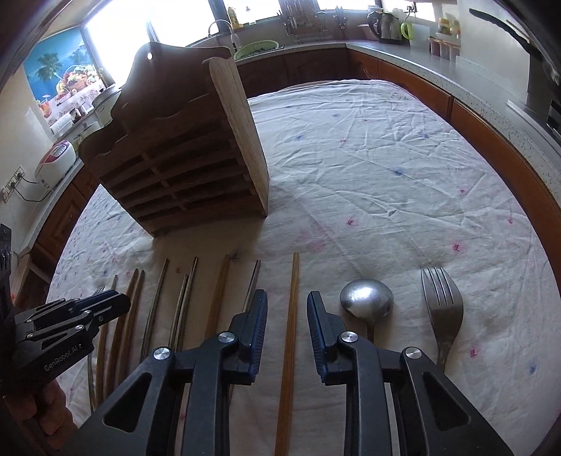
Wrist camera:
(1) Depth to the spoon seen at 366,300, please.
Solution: The depth of the spoon seen at 366,300 is 128 millimeters.
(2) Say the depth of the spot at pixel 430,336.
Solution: The spot at pixel 430,336 appears at a camera distance of 105 millimeters.
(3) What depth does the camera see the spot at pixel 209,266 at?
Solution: By my estimate, the spot at pixel 209,266 is 175 millimeters from the camera.
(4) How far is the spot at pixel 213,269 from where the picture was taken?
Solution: The camera is separated from the spot at pixel 213,269 by 173 millimeters.
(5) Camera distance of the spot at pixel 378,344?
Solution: From the lens, the spot at pixel 378,344 is about 113 millimeters away.
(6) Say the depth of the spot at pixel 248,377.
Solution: The camera is separated from the spot at pixel 248,377 by 67 millimeters.
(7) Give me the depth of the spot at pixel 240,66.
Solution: The estimated depth of the spot at pixel 240,66 from the camera is 914 millimeters.
